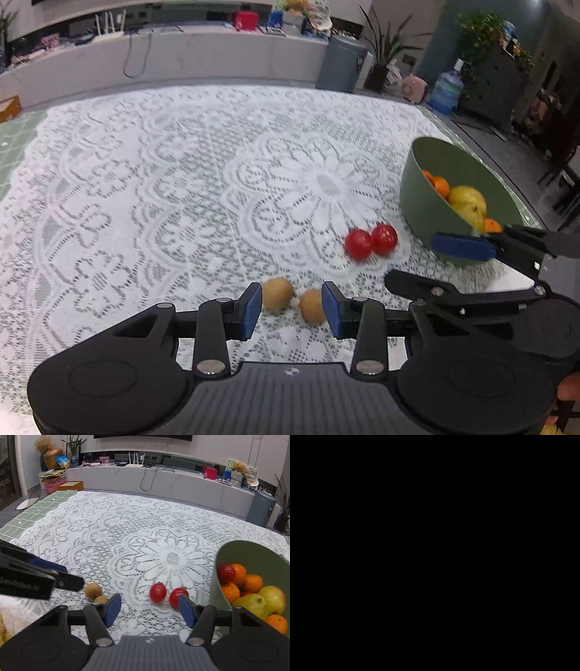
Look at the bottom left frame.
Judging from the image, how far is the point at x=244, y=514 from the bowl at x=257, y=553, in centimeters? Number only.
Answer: 162.3
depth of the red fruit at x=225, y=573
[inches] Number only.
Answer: 8.5
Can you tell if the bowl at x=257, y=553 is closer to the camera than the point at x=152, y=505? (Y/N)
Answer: Y
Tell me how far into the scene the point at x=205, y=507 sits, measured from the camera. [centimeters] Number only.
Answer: 159.9
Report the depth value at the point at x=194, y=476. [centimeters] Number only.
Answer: 148.6
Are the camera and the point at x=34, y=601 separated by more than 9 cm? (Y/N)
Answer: Y
